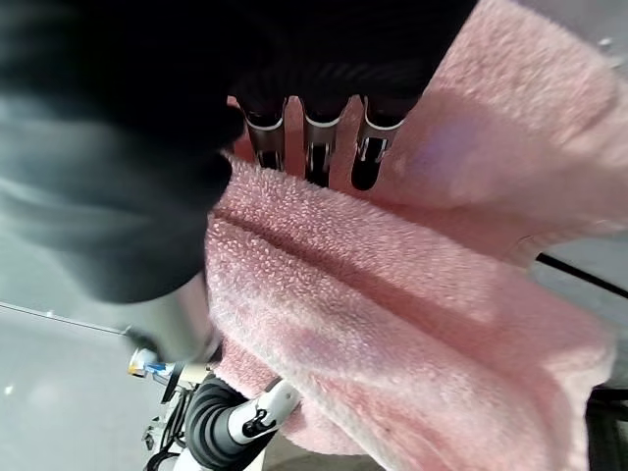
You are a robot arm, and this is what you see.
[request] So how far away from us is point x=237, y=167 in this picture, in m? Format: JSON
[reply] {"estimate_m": 0.115}
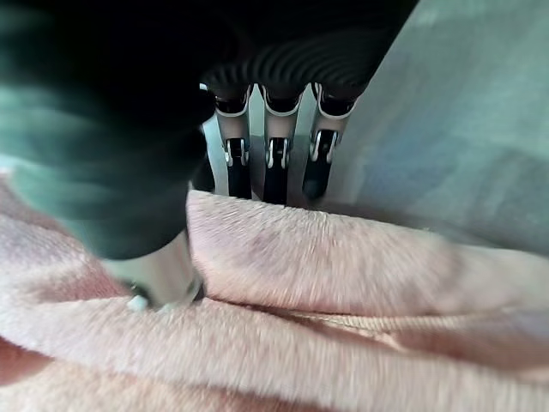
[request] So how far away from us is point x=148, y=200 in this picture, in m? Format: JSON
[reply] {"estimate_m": 0.065}
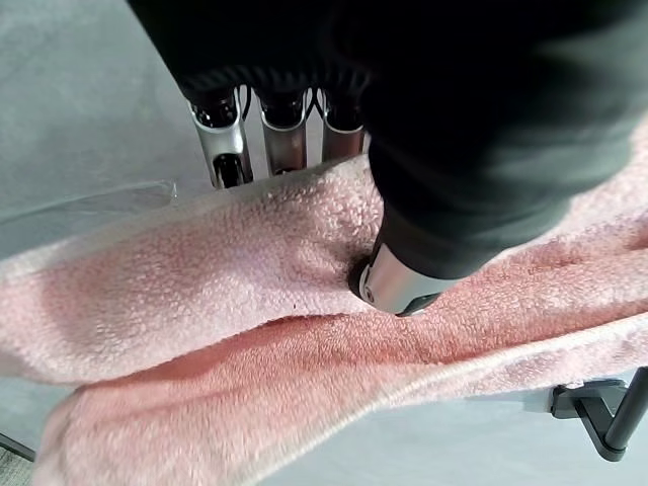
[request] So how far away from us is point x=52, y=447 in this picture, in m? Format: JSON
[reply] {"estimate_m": 0.147}
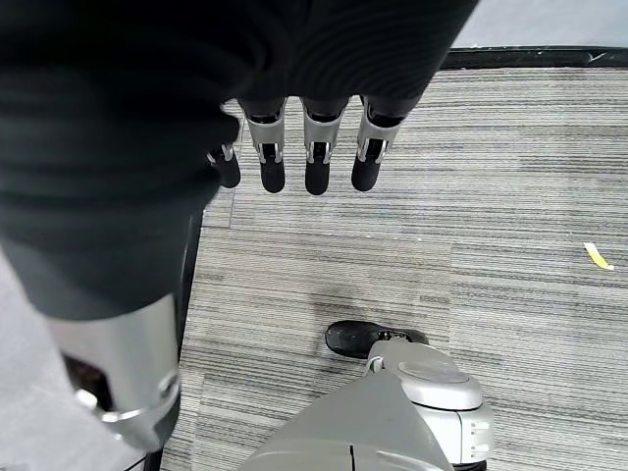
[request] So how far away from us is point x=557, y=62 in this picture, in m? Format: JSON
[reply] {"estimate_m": 0.641}
